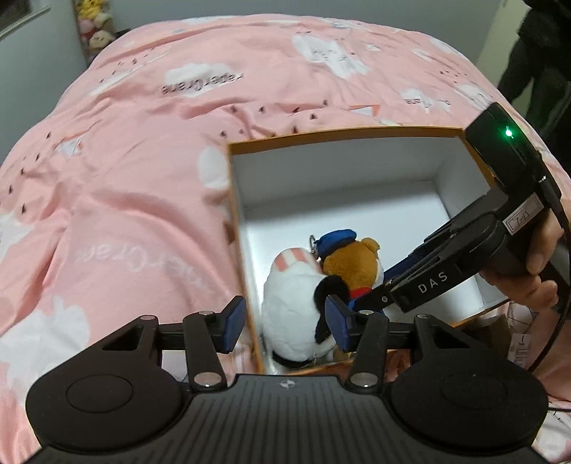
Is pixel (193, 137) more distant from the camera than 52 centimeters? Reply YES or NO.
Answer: NO
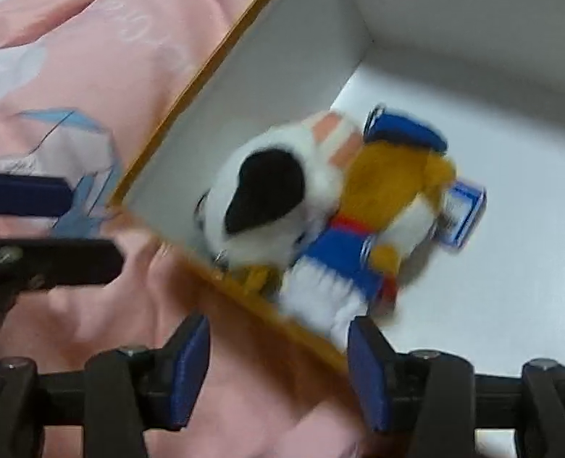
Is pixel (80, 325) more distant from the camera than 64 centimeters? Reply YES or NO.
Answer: NO
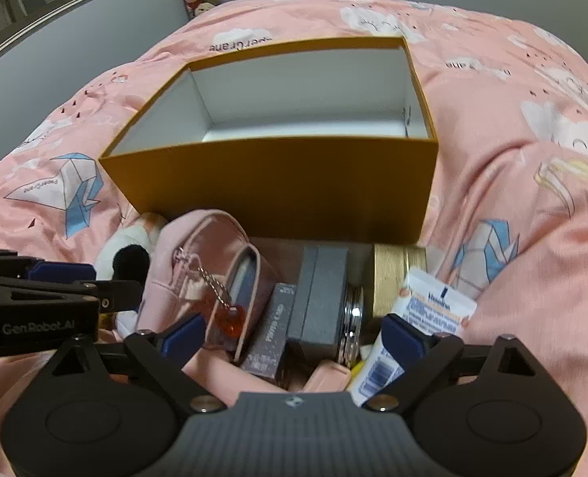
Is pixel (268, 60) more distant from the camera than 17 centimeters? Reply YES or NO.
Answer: YES
